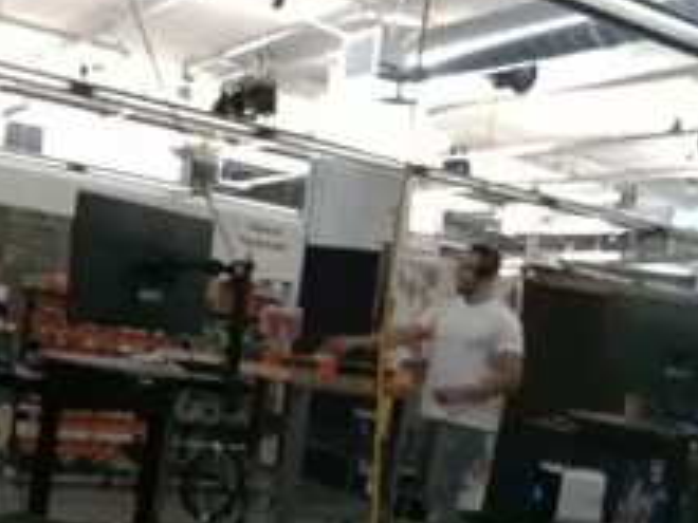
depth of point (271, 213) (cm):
512
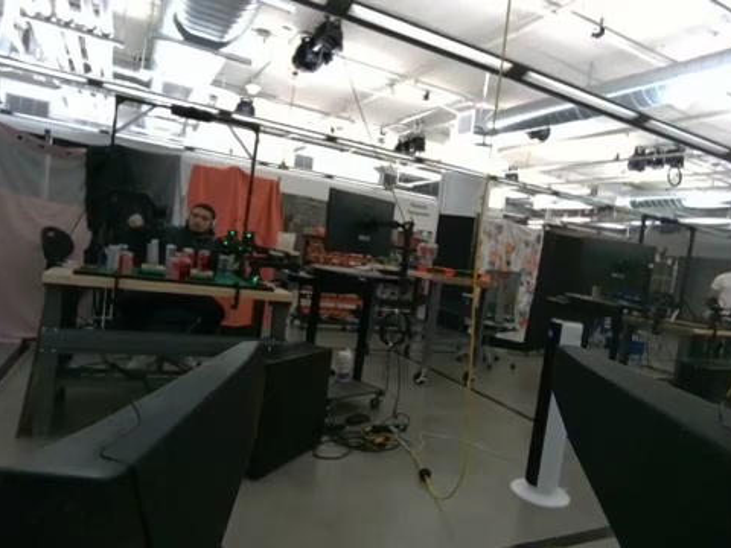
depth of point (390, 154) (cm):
493
